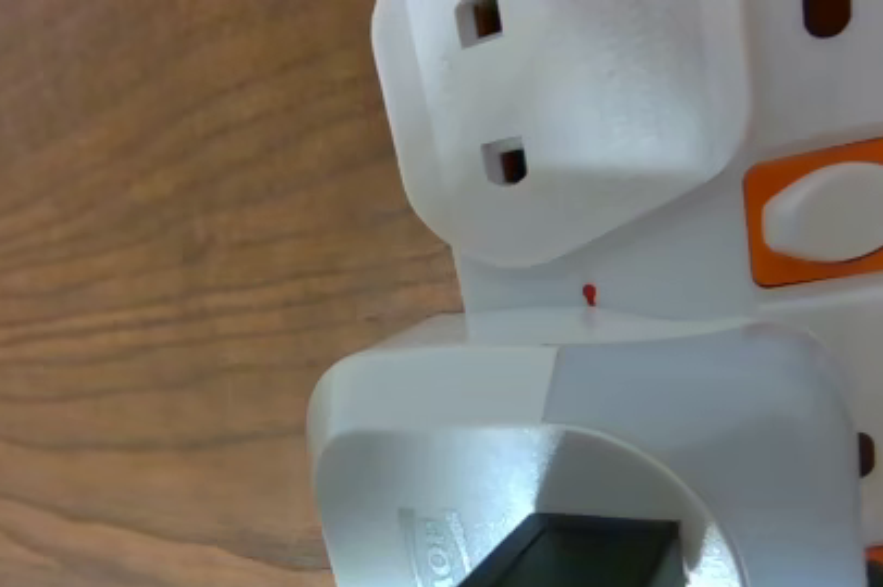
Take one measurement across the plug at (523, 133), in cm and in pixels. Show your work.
Actual size ≈ 4.7 cm
Edge pixels: (394, 133), (744, 133)
Size in the image = 744 − 394 = 350 px
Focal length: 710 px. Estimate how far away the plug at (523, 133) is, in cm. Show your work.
Depth = focal length × actual size / size in the image = 710 × 4.7 / 350 = 9.5 cm
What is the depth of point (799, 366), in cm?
7.0
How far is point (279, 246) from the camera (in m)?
0.157
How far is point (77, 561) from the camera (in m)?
0.246
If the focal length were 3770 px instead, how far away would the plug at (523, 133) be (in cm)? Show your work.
Depth = focal length × actual size / size in the image = 3770 × 4.7 / 350 = 50.6 cm
